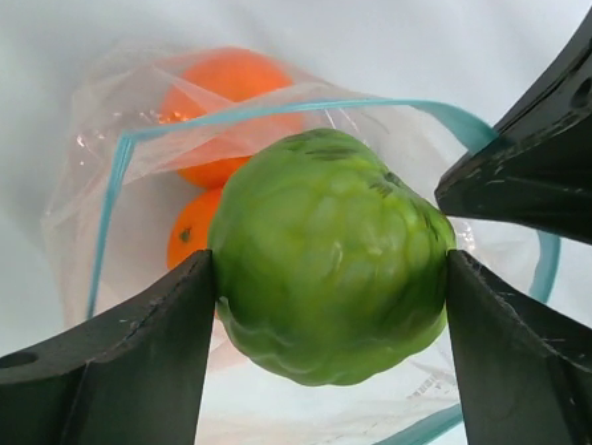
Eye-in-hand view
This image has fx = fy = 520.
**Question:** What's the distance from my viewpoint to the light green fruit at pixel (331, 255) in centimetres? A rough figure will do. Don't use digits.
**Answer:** twelve centimetres

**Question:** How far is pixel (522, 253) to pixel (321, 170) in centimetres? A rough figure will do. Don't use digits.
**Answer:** thirty-two centimetres

